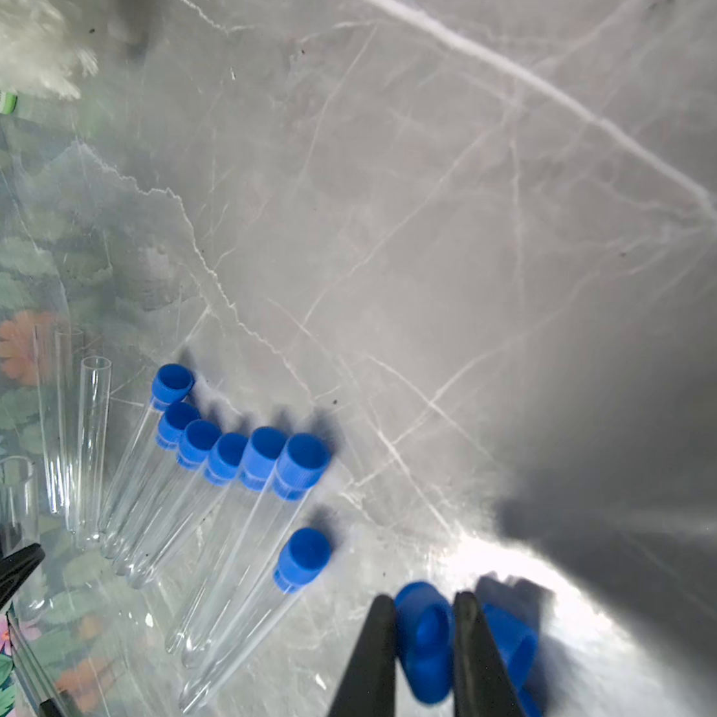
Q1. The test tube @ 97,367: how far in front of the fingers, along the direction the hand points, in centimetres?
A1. 19.5 centimetres from the fingertips.

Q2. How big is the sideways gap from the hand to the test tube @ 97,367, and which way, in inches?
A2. Probably 8.4 inches to the left.

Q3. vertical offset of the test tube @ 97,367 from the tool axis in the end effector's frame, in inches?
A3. Shift 1.6 inches down.

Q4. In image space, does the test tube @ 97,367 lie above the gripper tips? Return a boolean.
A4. True.

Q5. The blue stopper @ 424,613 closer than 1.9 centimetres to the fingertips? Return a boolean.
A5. true

